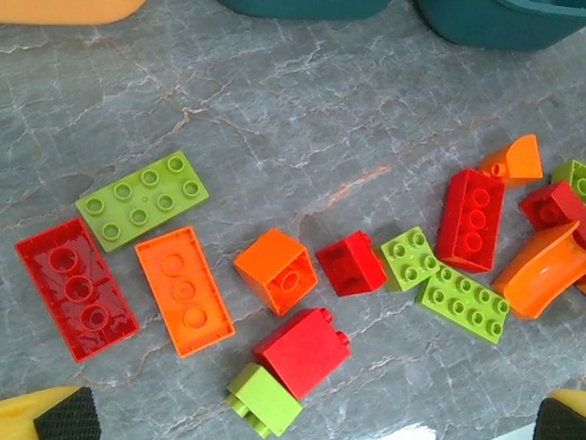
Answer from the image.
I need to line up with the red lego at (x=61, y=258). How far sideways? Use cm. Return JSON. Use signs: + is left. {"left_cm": 12}
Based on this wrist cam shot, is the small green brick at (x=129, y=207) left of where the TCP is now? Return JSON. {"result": true}
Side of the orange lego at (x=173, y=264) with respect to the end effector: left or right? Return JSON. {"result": "left"}
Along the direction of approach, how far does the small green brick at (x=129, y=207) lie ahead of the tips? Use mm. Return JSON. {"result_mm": 160}
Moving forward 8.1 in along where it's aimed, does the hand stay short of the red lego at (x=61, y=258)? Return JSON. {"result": false}
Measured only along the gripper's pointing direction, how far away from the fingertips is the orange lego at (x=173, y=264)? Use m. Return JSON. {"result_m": 0.15}
